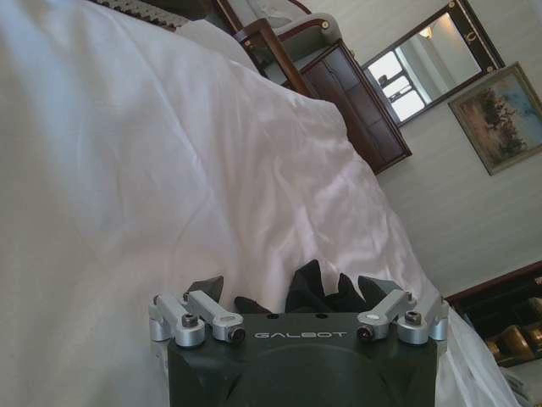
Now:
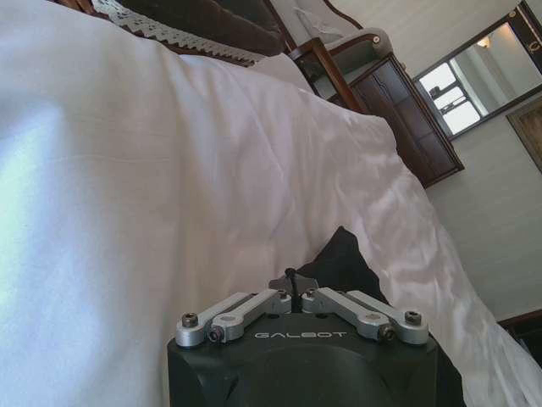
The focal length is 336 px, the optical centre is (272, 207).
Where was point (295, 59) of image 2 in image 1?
[240, 41]
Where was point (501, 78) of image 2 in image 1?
[443, 67]
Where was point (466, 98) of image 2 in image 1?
[411, 87]
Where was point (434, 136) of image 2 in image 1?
[383, 122]
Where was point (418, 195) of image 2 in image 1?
[369, 181]
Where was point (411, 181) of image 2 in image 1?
[362, 167]
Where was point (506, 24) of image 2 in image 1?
[446, 14]
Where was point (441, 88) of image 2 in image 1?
[389, 77]
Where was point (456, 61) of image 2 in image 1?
[402, 50]
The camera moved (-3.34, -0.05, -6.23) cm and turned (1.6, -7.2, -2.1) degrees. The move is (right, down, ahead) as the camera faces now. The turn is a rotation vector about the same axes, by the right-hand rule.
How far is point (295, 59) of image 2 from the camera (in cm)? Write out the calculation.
In image 1: (240, 41)
Lens distortion: small
With the camera's turn undone = (240, 41) rotated by (-1.6, 7.2, 2.1) degrees = (288, 53)
Shift in x = 288 − 295 = -7 px, too small to triangulate
Estimated depth ≈ 162.2 cm
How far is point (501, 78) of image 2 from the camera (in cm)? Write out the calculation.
In image 1: (443, 67)
Lens distortion: small
With the camera's turn undone = (443, 67) rotated by (-1.6, 7.2, 2.1) degrees = (503, 75)
Shift in y = 75 − 78 = -3 px, too small to triangulate
Estimated depth ≈ 283.6 cm
